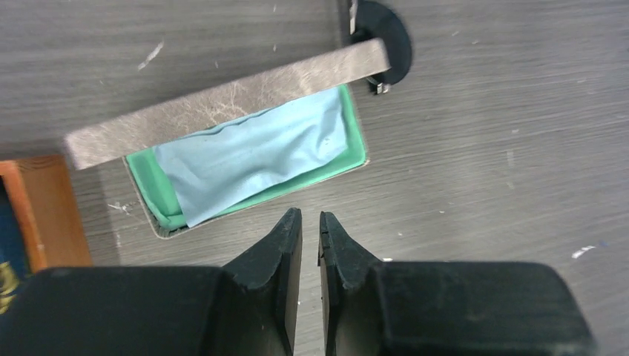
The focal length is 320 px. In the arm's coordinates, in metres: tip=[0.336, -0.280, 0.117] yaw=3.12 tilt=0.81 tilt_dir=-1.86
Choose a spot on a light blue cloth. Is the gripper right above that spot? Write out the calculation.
Light blue cloth: at (225, 162)
Going straight down, the gripper lands at: (278, 193)
Offset right in the image ~ -0.036 m
Offset up in the image ~ 0.022 m
Image right, in the arm's axes = (cos(yaw), sin(yaw)) = (cos(3.12), sin(3.12)) = (-1.000, 0.022)
Image up, in the arm's axes = (-sin(yaw), cos(yaw)) = (-0.022, -1.000)
Move = offset right * image right + offset up * image up = -0.036 * (-1.000, 0.022) + 0.022 * (-0.022, -1.000) = (0.036, -0.023) m
Target = tip + move = (0.336, -0.280) + (0.036, -0.023) = (0.372, -0.303) m
Distance to move = sqrt(0.036**2 + (-0.023)**2) = 0.043 m
Lined up (within 0.02 m)? 0.043 >= 0.02, so no
